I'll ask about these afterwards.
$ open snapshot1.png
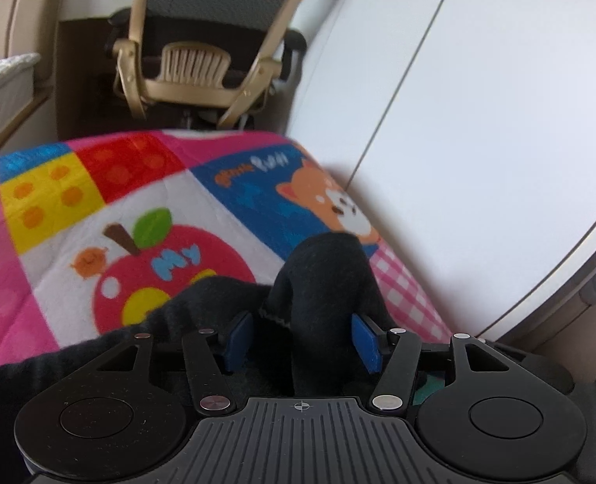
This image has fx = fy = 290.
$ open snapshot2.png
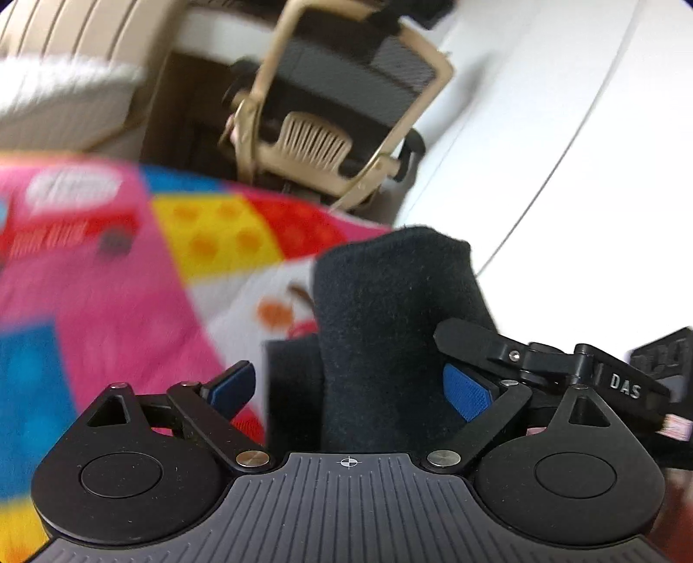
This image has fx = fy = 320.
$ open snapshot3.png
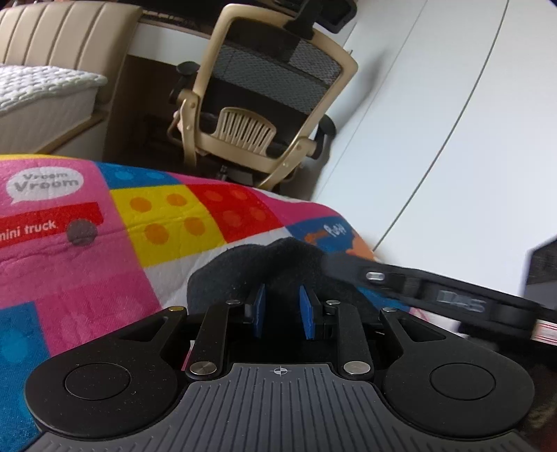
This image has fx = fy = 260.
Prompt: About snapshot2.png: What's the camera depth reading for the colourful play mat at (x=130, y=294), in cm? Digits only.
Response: 16.8

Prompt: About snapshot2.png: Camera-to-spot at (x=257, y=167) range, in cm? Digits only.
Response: 79.2

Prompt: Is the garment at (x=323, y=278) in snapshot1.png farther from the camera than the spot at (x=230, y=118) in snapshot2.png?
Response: No.

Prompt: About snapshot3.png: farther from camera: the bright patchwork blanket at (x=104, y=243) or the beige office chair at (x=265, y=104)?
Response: beige office chair

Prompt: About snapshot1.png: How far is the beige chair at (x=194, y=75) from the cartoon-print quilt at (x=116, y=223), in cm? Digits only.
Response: 64.6

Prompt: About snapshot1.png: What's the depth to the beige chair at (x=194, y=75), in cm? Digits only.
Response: 67.0

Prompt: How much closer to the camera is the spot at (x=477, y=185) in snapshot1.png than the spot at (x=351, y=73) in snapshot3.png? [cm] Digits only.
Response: 38.5

